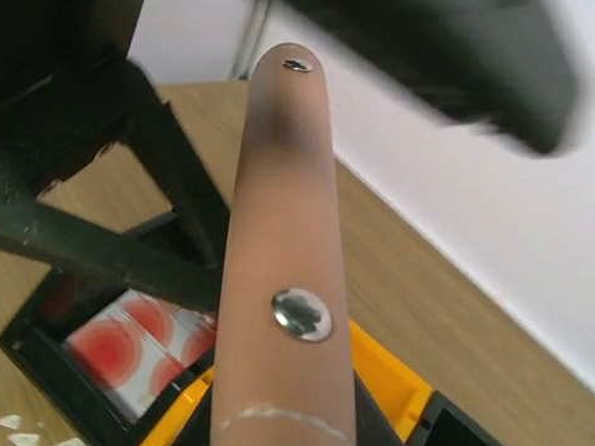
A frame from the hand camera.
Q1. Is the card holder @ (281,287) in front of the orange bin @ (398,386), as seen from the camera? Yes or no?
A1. yes

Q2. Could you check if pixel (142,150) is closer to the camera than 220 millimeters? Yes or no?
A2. yes

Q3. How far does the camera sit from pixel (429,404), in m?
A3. About 0.342 meters.

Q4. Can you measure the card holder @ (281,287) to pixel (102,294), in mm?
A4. 326 millimeters or so.

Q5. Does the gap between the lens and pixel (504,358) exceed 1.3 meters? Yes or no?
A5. no

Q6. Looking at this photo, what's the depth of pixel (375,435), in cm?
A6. It's about 6.3 centimeters away.

